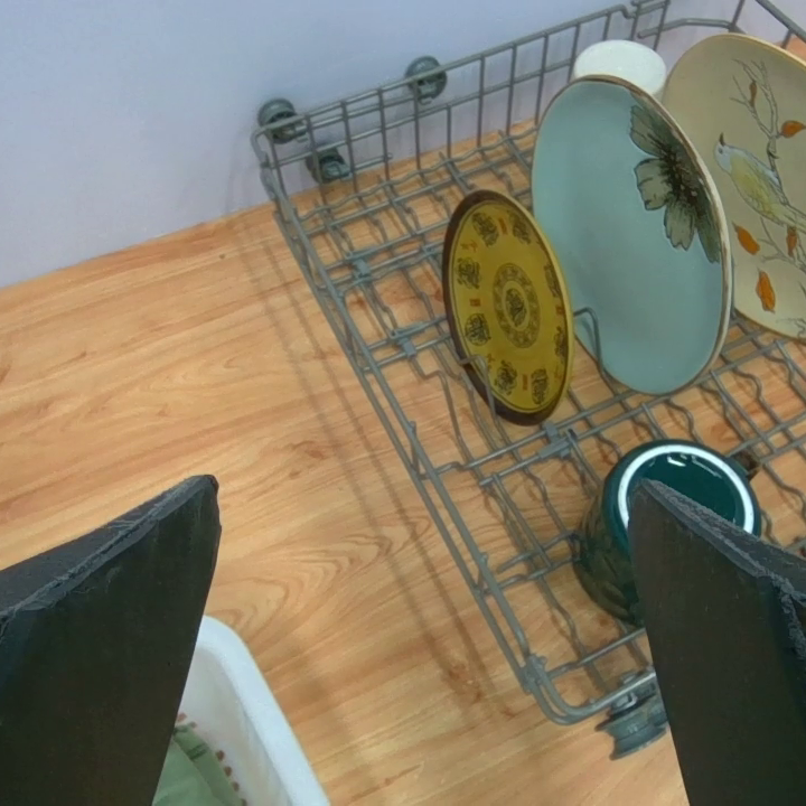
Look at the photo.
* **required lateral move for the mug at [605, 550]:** Right.
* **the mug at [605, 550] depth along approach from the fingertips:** 11.2 centimetres.
